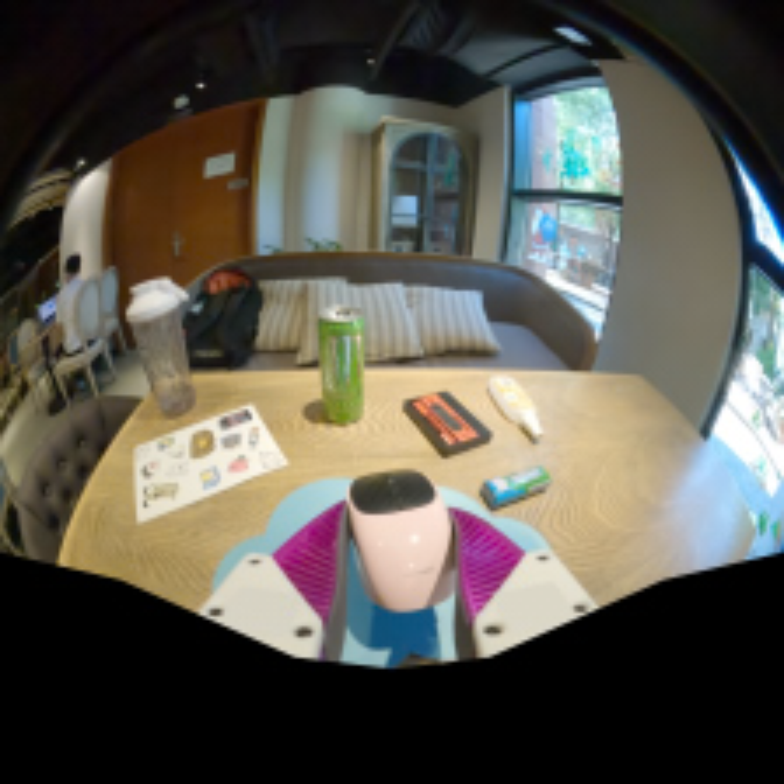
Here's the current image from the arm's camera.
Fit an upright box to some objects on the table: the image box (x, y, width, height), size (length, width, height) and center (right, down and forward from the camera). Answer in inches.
- blue green gum pack: [480, 466, 70, 42], [3.4, 1.2, 0.8], [5.7, 4.4, 12.6] in

